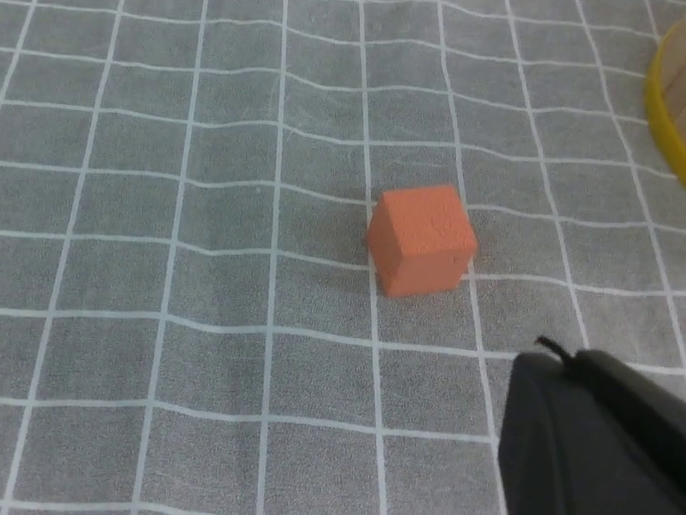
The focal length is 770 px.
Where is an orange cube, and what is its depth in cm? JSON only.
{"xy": [422, 242], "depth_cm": 33.6}
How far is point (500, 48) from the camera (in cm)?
47.1
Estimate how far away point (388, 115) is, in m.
0.425
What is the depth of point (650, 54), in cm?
48.3
